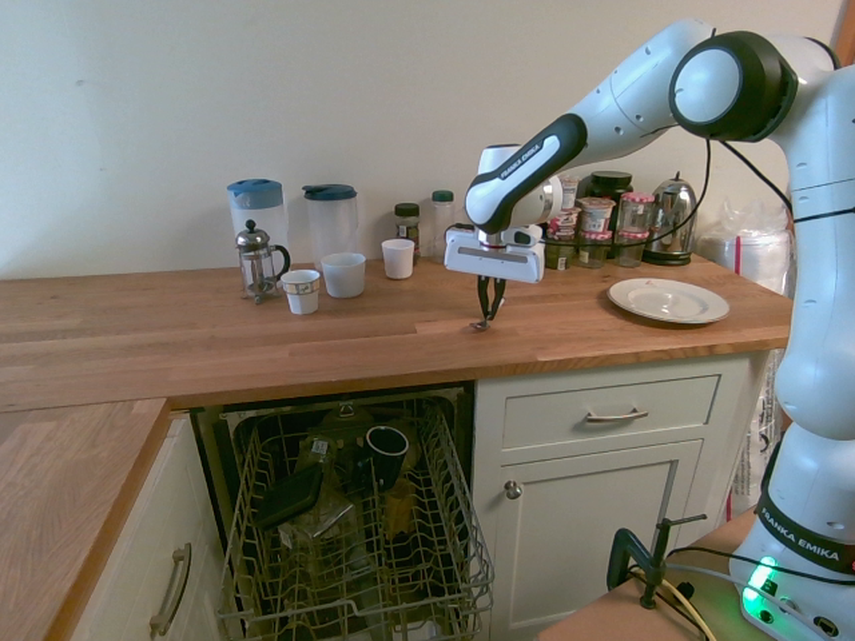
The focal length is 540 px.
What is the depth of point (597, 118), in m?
0.719
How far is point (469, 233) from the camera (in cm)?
106.6
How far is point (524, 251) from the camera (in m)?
1.016
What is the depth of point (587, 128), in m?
0.727
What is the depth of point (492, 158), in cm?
95.1
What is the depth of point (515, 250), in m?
1.020
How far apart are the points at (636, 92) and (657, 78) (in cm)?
3.0
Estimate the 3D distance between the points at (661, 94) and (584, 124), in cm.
10.4
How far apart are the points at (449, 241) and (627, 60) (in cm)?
47.3
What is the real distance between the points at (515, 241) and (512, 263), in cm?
5.4
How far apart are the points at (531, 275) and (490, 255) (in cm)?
8.8
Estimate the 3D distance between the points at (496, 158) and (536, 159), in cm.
18.2
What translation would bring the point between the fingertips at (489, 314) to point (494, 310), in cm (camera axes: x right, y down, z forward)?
0.9, -0.8, -2.2
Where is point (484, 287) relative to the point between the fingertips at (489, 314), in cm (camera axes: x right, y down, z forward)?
-1.5, -5.4, -3.4
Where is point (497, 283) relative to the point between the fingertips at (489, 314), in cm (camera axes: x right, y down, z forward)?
1.0, -6.1, -4.9
